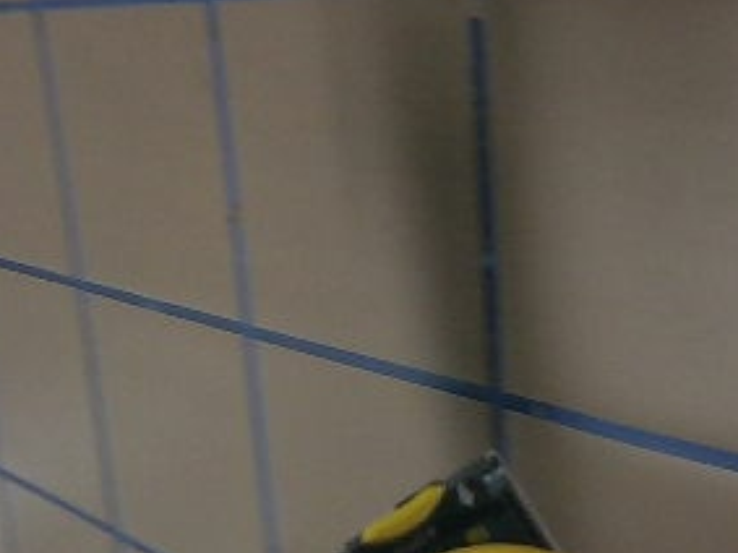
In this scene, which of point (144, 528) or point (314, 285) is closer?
point (314, 285)

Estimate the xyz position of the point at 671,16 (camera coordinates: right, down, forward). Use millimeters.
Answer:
(136, -117, 540)

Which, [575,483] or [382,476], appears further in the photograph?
[382,476]

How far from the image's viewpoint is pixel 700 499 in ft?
1.967

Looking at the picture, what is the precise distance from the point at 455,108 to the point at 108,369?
497mm

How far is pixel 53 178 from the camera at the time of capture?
1023 mm

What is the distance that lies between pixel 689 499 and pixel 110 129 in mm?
537

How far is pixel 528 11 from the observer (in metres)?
0.601

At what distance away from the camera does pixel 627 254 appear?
593 millimetres

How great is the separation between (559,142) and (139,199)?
0.419 m

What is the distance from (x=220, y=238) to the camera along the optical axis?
2.813 feet

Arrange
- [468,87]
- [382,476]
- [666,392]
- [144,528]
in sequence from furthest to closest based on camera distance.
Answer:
[144,528], [382,476], [468,87], [666,392]

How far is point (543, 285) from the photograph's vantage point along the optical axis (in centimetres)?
63.9

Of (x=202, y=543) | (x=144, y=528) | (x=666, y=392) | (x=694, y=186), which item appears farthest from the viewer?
(x=144, y=528)

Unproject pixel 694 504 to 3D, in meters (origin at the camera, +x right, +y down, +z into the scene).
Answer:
(0.163, 0.114, 0.602)

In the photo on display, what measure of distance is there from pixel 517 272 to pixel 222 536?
0.421 meters

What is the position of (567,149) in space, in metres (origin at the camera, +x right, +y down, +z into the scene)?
(0.099, -0.063, 0.604)

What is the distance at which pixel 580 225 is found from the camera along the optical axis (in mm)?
611

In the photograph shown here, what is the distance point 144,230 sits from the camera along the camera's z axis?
3.066 feet

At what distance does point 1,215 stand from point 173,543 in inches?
13.41

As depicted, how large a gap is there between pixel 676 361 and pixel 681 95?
13.0 centimetres

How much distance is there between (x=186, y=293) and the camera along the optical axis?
2.991 feet

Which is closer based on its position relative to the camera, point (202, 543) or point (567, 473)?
point (567, 473)
